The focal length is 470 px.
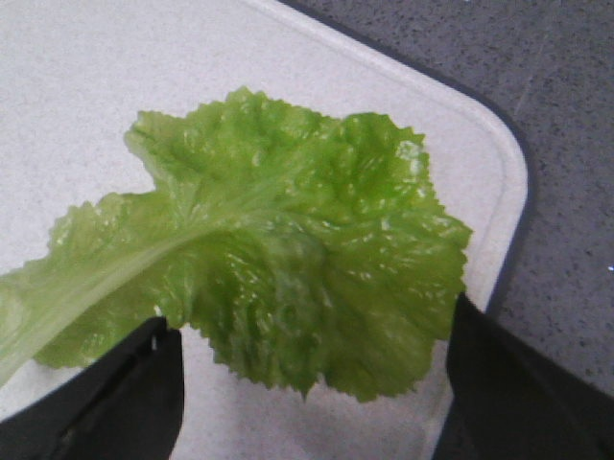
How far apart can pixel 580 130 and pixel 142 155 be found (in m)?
0.199

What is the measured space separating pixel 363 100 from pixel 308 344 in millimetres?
112

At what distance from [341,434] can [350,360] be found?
0.089 feet

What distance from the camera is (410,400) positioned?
0.545 ft

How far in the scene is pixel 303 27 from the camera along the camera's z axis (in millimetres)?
220

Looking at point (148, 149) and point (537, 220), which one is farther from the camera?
point (537, 220)

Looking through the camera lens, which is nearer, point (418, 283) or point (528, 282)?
point (418, 283)

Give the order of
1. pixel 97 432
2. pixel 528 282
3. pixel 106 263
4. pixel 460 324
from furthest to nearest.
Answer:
pixel 528 282 → pixel 106 263 → pixel 460 324 → pixel 97 432

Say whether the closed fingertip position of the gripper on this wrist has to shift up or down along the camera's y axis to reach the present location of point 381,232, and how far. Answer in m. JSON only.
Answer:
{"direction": "up", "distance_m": 0.027}

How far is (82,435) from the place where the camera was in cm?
7.1

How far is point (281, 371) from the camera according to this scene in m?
0.156

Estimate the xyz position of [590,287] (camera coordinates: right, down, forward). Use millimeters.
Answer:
(119, 28, 198)

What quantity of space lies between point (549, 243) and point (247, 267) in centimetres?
13.1

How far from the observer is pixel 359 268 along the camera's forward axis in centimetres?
15.7

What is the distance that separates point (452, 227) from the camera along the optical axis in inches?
6.52

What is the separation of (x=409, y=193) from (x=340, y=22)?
102mm

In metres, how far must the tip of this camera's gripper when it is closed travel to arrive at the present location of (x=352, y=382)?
0.046

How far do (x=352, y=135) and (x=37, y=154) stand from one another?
0.396 feet

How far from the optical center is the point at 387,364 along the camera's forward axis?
15.3 cm

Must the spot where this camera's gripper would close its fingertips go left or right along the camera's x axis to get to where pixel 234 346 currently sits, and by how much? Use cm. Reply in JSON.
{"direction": "left", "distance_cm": 2.6}

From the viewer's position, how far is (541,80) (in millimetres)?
235

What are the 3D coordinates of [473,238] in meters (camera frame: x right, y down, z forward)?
(0.068, 0.008, 0.191)

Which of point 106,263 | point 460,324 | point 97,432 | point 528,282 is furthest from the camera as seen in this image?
point 528,282

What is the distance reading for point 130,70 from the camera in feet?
0.657

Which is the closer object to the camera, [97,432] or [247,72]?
[97,432]

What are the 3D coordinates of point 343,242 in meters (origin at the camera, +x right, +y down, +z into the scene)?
(0.013, 0.008, 0.159)

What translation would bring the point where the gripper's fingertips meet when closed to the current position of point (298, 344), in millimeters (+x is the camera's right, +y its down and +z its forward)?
(-5, 9, 36)
